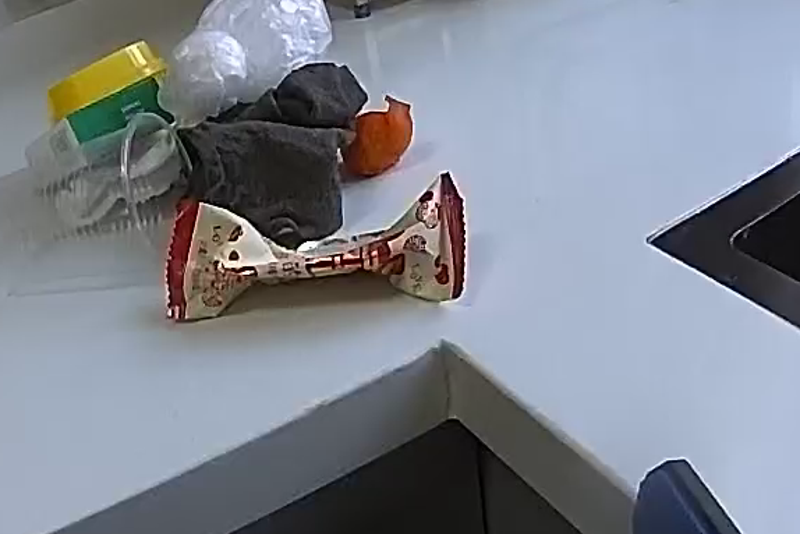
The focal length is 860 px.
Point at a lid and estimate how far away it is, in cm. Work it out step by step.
Location: (134, 63)
Edge pixels: (48, 104), (157, 54)
Size in pixels = √((157 − 48)² + (104 − 54)²) = 120 px
True size ≈ 6.3 cm
Depth = focal length × true size / size in pixels = 860 × 6.3 / 120 = 45.1 cm
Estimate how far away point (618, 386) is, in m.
0.256
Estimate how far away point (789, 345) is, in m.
0.250
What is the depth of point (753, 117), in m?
0.385
